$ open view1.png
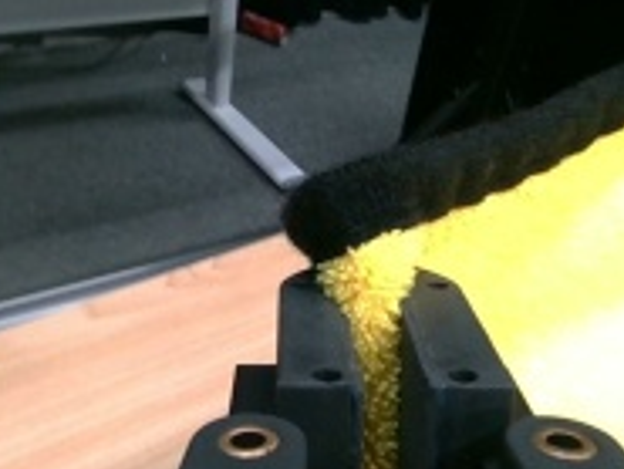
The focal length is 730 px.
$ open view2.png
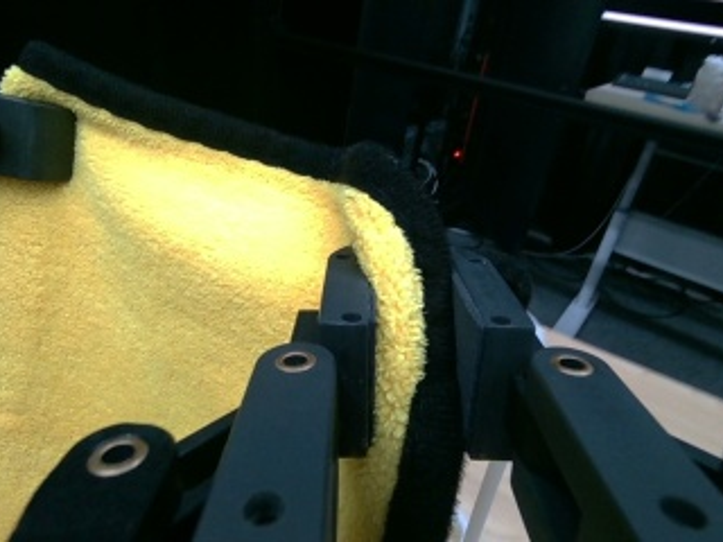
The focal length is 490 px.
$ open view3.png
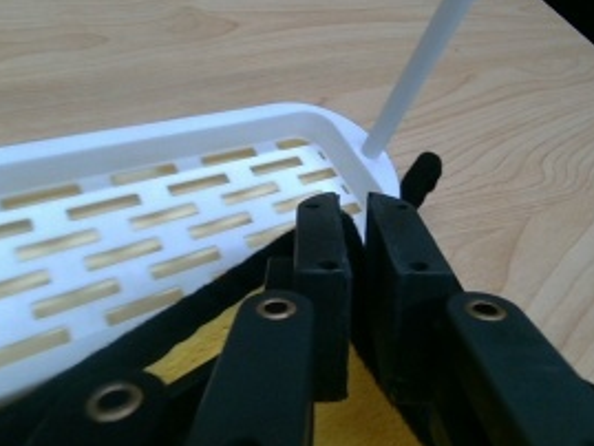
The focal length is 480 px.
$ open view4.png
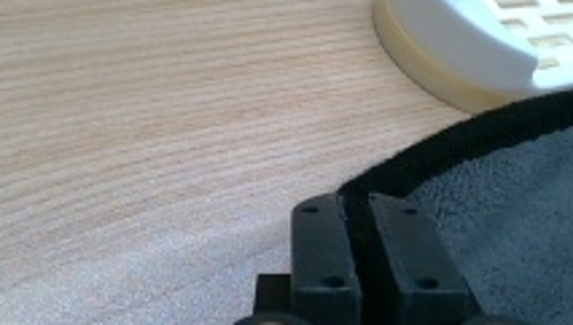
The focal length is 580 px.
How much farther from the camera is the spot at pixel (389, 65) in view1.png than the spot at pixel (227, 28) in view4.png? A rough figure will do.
2.0 meters
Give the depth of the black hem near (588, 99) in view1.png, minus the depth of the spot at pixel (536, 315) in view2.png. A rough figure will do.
-1.5 meters
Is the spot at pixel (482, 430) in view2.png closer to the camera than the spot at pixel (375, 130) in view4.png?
yes
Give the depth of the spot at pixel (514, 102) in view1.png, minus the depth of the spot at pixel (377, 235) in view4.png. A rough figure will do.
1.3 meters
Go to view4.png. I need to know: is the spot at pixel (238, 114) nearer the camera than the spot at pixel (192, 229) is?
no
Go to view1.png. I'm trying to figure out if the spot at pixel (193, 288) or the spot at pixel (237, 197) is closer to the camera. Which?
the spot at pixel (193, 288)
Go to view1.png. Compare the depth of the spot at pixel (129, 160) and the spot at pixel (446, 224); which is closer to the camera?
the spot at pixel (446, 224)
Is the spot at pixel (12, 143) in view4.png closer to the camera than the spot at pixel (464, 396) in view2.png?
no
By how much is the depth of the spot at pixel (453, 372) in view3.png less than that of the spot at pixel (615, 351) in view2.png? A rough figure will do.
1.4 meters
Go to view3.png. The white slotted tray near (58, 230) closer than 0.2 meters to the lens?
yes
